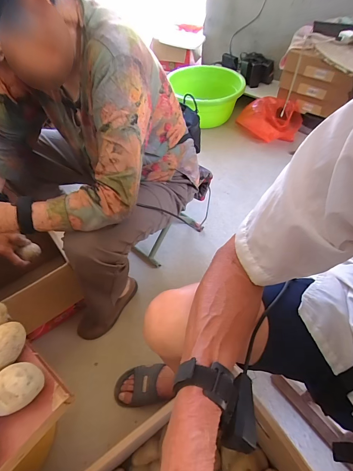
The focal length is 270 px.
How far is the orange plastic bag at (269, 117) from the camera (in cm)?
136.4
